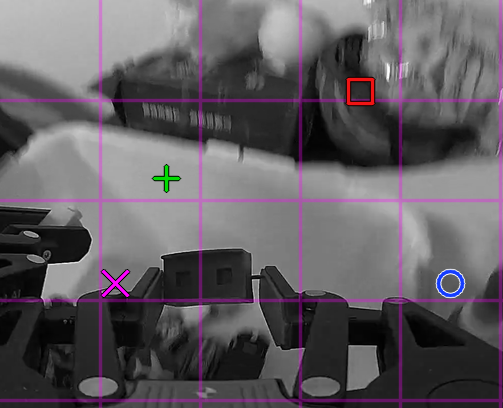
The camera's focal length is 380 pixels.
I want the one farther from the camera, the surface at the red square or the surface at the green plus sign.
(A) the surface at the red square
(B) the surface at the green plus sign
(A) the surface at the red square
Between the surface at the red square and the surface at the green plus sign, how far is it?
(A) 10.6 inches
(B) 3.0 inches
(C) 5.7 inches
(A) 10.6 inches
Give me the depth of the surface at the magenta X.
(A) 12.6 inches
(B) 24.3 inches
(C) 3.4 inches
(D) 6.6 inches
(A) 12.6 inches
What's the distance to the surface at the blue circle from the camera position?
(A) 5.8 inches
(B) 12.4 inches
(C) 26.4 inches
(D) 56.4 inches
(B) 12.4 inches
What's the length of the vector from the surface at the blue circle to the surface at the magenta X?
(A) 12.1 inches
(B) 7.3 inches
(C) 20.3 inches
(A) 12.1 inches
